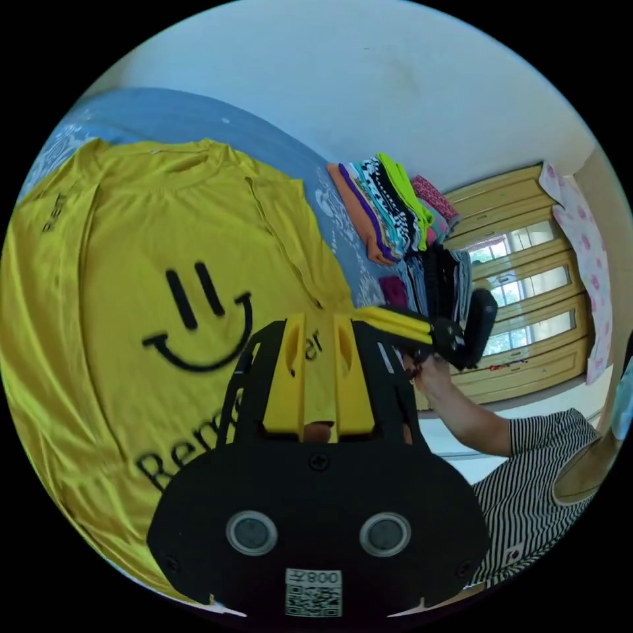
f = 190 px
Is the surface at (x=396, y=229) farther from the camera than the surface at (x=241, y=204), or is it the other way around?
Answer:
surface at (x=396, y=229)
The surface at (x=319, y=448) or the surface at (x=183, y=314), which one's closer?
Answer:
surface at (x=319, y=448)
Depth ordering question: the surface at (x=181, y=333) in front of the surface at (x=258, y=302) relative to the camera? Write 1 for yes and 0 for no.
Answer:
1
